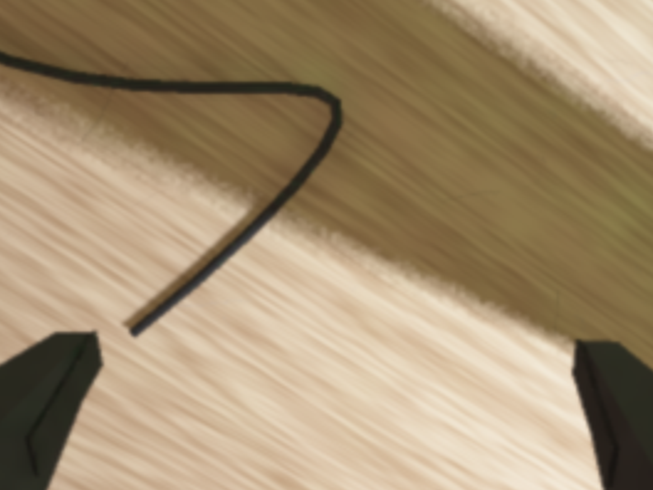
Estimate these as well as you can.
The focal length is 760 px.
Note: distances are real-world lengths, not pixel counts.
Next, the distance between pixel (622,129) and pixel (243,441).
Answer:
Around 21.2 cm
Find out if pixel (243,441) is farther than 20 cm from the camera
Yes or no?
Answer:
Yes
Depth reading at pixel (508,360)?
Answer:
Around 32.0 cm
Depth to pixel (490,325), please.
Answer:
Around 31.4 cm
